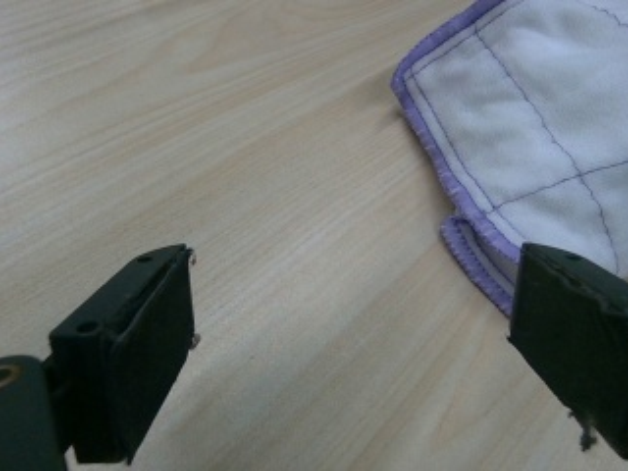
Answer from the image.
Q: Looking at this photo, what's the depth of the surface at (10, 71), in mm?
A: about 179 millimetres
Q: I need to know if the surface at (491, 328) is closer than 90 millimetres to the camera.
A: nope
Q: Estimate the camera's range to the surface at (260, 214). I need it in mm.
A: about 157 millimetres
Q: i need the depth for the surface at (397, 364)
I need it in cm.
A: about 13.3 centimetres
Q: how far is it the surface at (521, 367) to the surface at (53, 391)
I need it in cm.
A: about 13.3 centimetres
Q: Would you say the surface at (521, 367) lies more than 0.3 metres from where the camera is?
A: nope
